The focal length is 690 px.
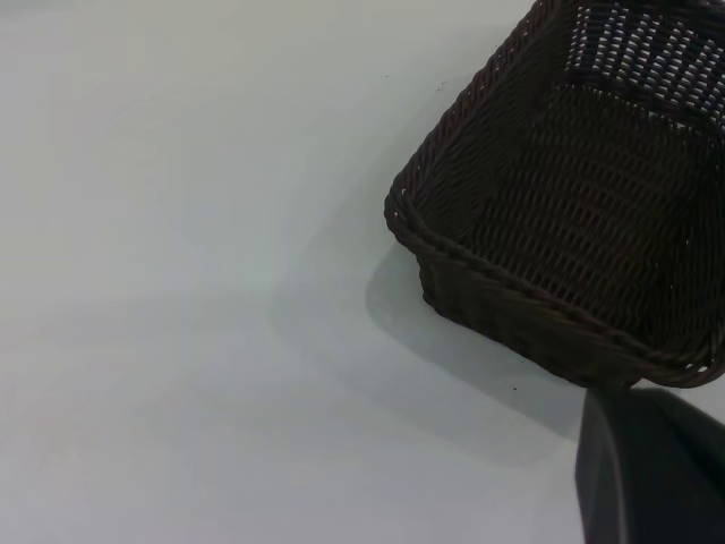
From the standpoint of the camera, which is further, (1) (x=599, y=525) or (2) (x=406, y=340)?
(2) (x=406, y=340)

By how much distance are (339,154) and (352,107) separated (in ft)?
0.159

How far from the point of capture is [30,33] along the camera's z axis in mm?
580

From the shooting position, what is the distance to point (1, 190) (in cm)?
50.9

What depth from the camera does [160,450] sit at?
427 mm

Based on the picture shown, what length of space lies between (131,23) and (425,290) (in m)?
0.350

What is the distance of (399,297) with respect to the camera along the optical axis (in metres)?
0.479

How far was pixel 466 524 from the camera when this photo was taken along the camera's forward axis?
41.1 cm

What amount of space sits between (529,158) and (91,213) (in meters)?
0.327

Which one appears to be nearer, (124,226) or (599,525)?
(599,525)

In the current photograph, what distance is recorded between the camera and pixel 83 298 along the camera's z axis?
47.2 centimetres

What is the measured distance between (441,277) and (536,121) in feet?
0.658

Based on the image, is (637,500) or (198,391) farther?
(198,391)

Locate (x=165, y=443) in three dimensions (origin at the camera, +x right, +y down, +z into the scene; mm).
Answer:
(-125, 100, 429)

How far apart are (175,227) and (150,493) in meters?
0.186

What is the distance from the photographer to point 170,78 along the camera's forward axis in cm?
56.3

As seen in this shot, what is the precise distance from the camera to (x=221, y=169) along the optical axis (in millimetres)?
525

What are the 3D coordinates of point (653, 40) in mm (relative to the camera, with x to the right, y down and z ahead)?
(218, -186, 541)

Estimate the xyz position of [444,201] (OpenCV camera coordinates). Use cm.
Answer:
(4.8, -5.1, 44.5)

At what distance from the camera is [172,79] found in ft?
1.847

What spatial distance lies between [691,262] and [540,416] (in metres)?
0.144
